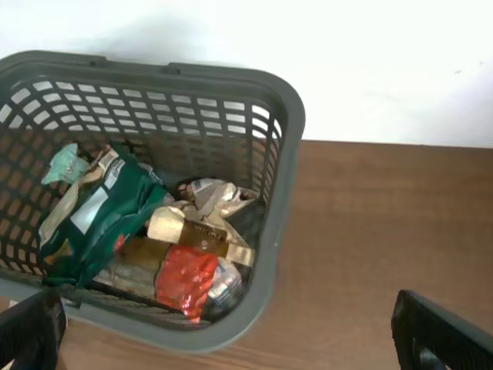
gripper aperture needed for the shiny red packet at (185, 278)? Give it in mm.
Approximately 72 mm.

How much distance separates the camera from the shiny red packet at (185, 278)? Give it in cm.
Approximately 44.9 cm.

